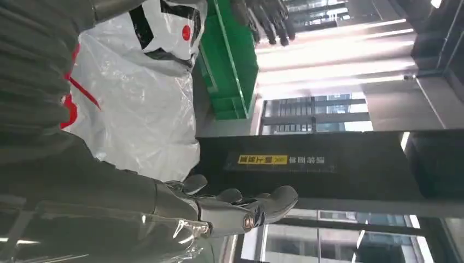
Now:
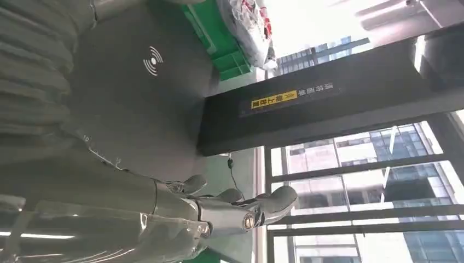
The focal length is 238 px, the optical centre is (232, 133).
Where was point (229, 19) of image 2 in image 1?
[237, 68]
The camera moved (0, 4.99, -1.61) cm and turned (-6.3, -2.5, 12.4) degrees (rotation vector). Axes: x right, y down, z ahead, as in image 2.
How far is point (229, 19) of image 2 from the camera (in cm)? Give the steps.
Same point in image 1: (237, 68)
Lens distortion: small
Without the rotation = (237, 68) rotated by (6.3, 2.5, -12.4) degrees = (230, 38)
Shift in y = 38 - 19 = 19 px
Pixels from centre = 38 - 133 = -95 px
Depth = (focal length · move down - pixels from centre · move ahead) / shift = (238 · 4.99 - (-95) · (-1.61)) / 19 = (1187.62 - 152.95) / 19 = 1034.67 / 19 = 54.5 cm
